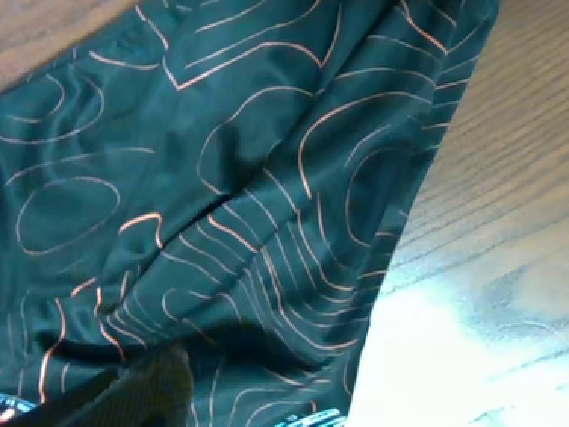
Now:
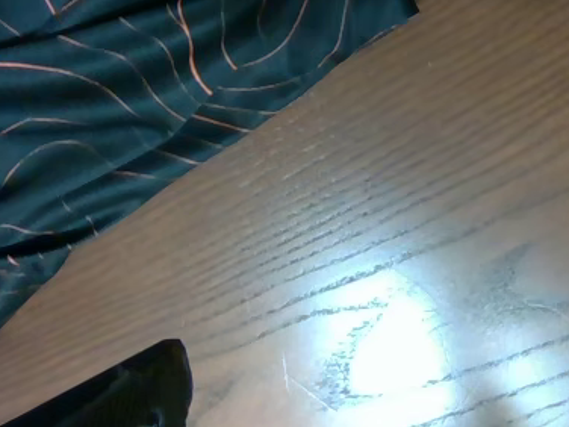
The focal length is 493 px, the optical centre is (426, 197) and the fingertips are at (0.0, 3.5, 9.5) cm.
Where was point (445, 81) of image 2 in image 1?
[452, 131]
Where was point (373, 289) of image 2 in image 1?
[394, 307]
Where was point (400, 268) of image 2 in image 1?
[414, 288]
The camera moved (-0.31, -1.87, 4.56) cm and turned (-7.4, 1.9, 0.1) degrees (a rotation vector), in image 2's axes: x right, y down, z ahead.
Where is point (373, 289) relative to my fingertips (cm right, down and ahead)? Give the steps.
Match in image 1: (394, 307)
Lens distortion: small
Without the rotation = (394, 307) rotated by (7.4, -1.9, -0.1) degrees = (378, 242)
Shift in y = 242 − 289 = -47 px
Pixels from centre = 242 − 197 = 45 px
Depth = (focal length × move down − pixels from centre × move ahead) ÷ shift = (493 × (-1.87) − 45 × 4.56) ÷ (-47) = (-921.91 − 205.2) ÷ (-47) = -1127.11 ÷ (-47) = 24.0 cm
Right of the camera = (x − centre x) × depth ÷ focal length = (373 − 426) × 24.0 ÷ 493 = -2.6 cm
Down from the camera = (y − centre y) × depth ÷ focal length = (289 − 197) × 24.0 ÷ 493 = 4.5 cm
From the fingertips = (right, down, depth) − fingertips = (-2.6, 4.5, 24.0) − (0.0, 3.5, 9.5) = (-2.6, 1.0, 14.5) cm
Between the fingers? no
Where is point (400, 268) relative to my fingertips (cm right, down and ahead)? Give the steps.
Match in image 1: (414, 288)
Lens distortion: small
Without the rotation = (414, 288) rotated by (7.4, -1.9, -0.1) degrees = (398, 223)
Shift in y = 223 − 268 = -45 px
Pixels from centre = 223 − 197 = 26 px
Depth = (focal length × move down − pixels from centre × move ahead) ÷ shift = (493 × (-1.87) − 26 × 4.56) ÷ (-45) = (-921.91 − 118.56) ÷ (-45) = -1040.47 ÷ (-45) = 23.1 cm
Right of the camera = (x − centre x) × depth ÷ focal length = (400 − 426) × 23.1 ÷ 493 = -1.2 cm
Down from the camera = (y − centre y) × depth ÷ focal length = (268 − 197) × 23.1 ÷ 493 = 3.3 cm
From the fingertips = (right, down, depth) − fingertips = (-1.2, 3.3, 23.1) − (0.0, 3.5, 9.5) = (-1.2, -0.2, 13.6) cm
Between the fingers? no
